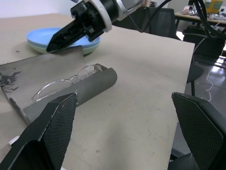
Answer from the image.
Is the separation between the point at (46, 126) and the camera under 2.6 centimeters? Nope
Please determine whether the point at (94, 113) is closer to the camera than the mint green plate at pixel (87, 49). Yep
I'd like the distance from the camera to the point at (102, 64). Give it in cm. That's 34.4 centimeters.
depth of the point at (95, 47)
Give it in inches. I'd estimate 15.3 inches.
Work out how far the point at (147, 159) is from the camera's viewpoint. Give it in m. About 0.160 meters from the camera.
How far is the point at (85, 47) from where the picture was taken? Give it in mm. It's about 359 millimeters away.
